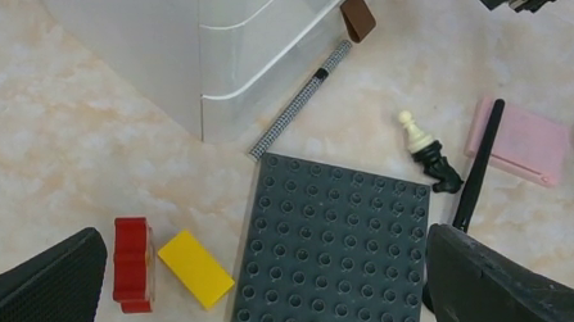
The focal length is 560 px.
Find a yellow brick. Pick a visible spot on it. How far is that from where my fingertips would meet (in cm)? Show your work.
Where the fingertips would meet: at (264, 239), depth ~ 14.9 cm
Yellow brick: at (208, 281), depth ~ 36.2 cm
Forward = object depth - fingertip depth = 36.2 - 14.9 = 21.3 cm
Right of the fingertips ~ -3.6 cm
Down from the fingertips ~ 5.5 cm
Distance = sqrt(forward**2 + right**2 + down**2) = sqrt(21.3**2 + (-3.6)**2 + 5.5**2) = 22.3 cm
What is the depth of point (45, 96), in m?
0.421
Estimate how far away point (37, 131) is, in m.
0.411
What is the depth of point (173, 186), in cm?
40.7
